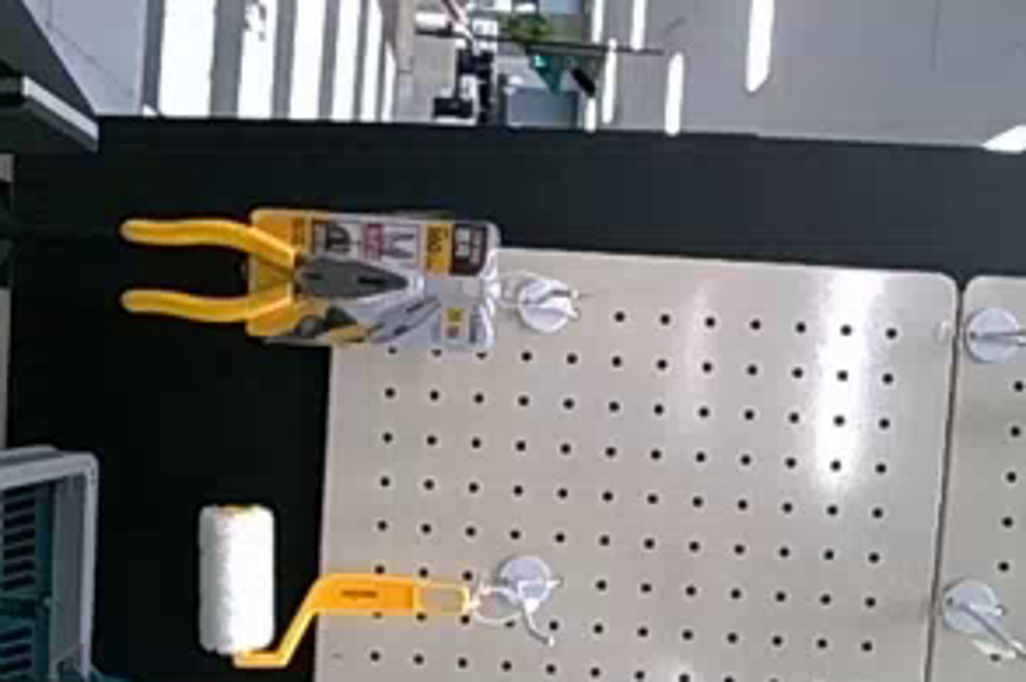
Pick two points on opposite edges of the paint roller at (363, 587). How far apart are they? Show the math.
Physical size ≈ 15.3 cm
Opposite edges: (201, 587), (467, 587)
Apparent size = 467 − 201 = 266 px
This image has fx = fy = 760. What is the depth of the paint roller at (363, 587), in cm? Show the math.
Distance from the camera = focal length × physical size / apparent size = 760 × 15.3 / 266 = 43.7 cm
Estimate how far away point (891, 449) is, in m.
0.48
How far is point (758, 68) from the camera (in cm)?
270.4
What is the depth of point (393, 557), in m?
0.50
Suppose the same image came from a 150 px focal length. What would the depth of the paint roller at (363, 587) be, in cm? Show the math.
Distance from the camera = focal length × physical size / apparent size = 150 × 15.3 / 266 = 8.6 cm
